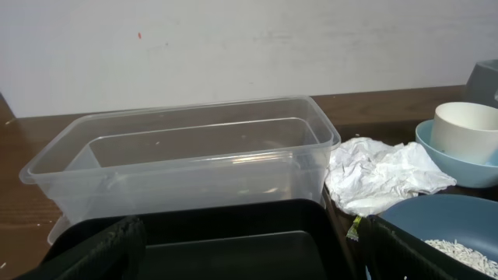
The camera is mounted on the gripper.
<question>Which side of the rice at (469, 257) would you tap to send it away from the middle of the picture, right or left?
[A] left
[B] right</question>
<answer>[A]</answer>
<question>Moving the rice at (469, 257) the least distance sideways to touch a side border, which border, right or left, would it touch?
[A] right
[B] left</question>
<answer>[A]</answer>
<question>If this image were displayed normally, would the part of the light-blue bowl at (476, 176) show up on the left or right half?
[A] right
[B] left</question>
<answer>[A]</answer>
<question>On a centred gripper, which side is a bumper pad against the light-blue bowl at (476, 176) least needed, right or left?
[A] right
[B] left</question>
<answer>[B]</answer>
